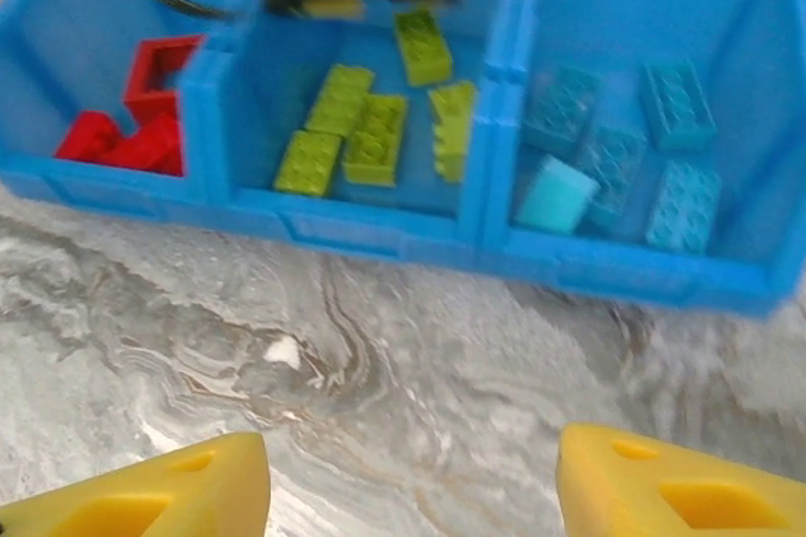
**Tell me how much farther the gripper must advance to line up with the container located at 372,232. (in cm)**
22.0 centimeters

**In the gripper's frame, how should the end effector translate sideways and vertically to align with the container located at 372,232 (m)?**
0.018 meters to the left, then 0.064 meters down

